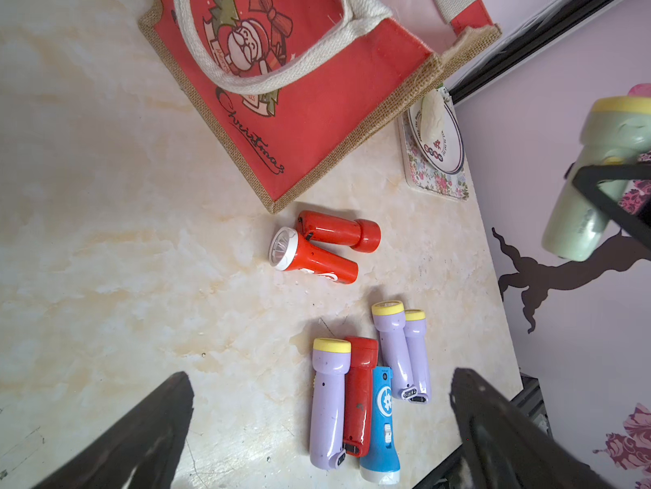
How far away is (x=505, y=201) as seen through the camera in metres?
0.737

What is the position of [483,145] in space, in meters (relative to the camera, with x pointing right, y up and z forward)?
(0.450, 0.263, 0.773)

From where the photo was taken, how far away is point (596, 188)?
21.2cm

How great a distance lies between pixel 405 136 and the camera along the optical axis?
1.820 feet

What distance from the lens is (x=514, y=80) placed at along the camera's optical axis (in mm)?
711

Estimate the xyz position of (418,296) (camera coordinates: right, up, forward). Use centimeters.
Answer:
(16.6, -8.6, 49.2)

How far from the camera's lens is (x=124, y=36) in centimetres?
28.1

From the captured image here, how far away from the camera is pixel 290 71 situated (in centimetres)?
18.9

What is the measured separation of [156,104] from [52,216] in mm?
145

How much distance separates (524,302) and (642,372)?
217 mm

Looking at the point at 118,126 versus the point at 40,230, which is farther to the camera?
the point at 118,126

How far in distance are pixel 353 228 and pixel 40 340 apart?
325 millimetres

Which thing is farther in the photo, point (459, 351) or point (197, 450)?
point (459, 351)

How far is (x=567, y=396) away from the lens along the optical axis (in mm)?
655

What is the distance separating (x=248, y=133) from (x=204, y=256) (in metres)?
0.137

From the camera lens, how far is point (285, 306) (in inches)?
13.28

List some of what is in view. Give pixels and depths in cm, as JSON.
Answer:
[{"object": "tote bag", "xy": [348, 139], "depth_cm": 22.7}]

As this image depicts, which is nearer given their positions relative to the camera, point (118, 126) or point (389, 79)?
point (389, 79)
